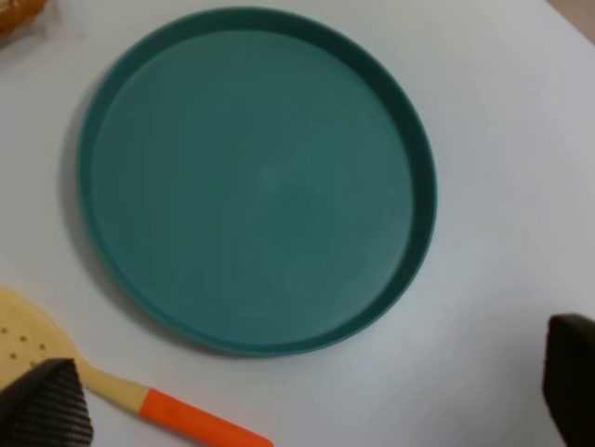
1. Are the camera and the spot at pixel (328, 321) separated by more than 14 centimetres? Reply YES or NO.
YES
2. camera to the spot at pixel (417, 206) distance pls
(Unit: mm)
About 366 millimetres
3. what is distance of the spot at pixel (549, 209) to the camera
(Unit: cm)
About 39.7 centimetres
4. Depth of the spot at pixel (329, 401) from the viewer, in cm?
About 32.4 centimetres
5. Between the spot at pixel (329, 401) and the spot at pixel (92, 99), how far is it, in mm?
About 219 millimetres
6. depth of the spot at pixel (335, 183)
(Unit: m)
About 0.357 metres
